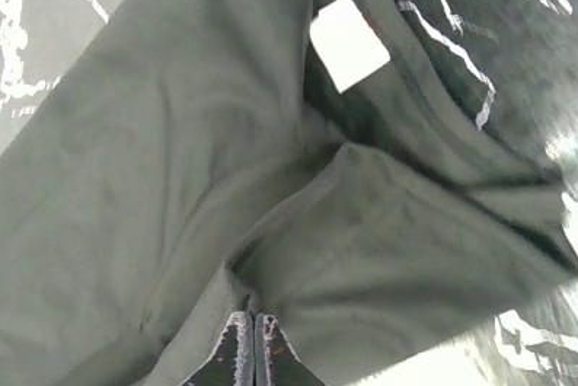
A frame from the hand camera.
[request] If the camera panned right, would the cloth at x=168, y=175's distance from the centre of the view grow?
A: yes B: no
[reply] A: yes
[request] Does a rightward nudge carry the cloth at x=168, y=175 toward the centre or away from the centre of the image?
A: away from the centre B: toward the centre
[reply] B: toward the centre
